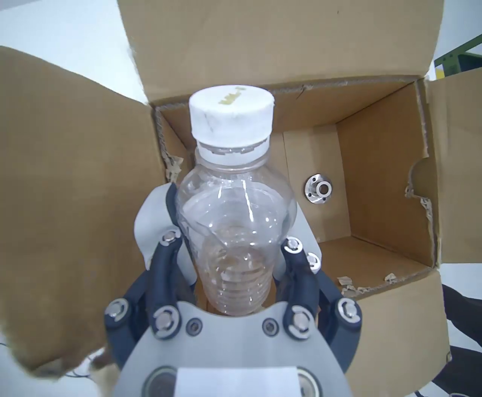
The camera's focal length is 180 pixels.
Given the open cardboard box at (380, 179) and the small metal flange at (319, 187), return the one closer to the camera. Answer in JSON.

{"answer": "open cardboard box"}

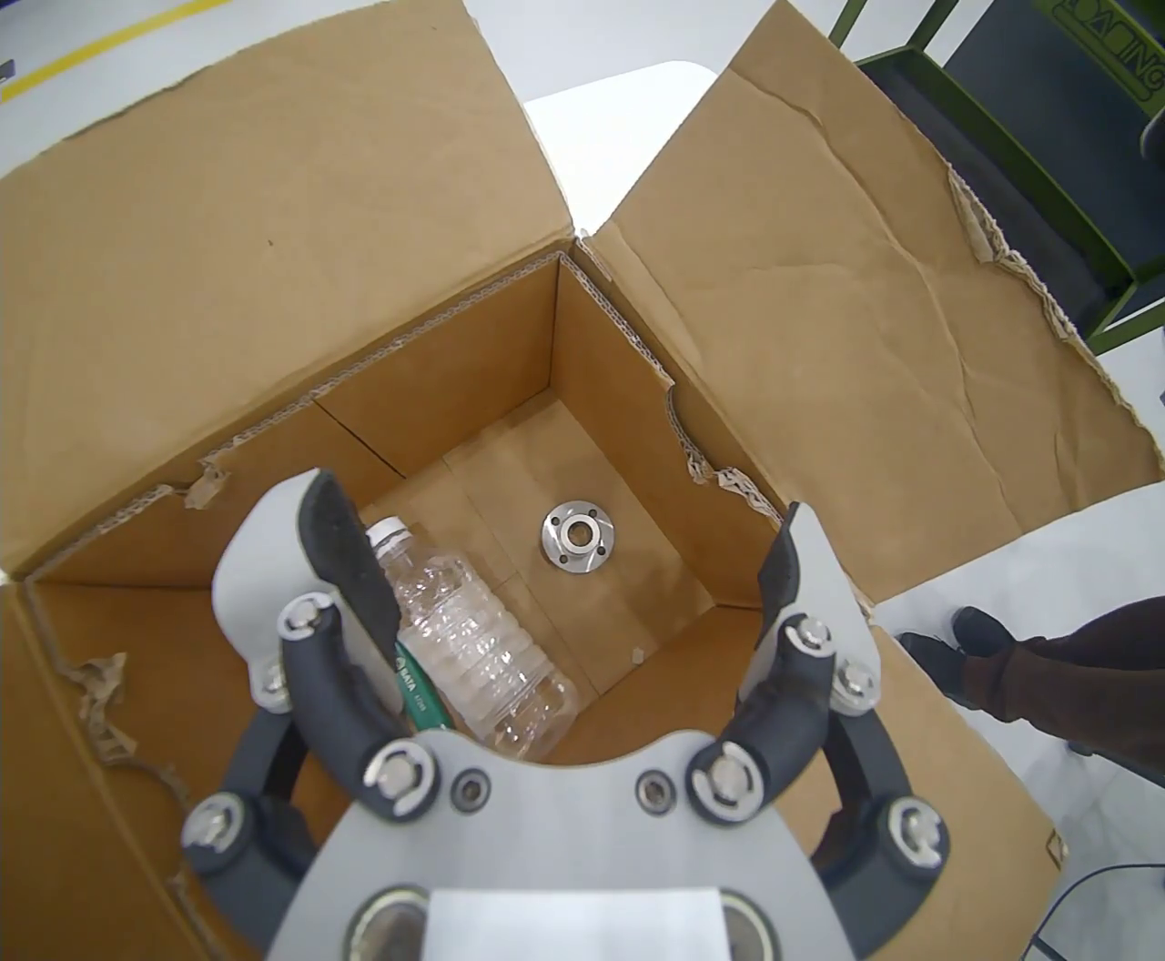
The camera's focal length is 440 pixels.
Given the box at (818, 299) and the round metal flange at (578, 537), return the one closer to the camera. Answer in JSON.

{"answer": "box"}

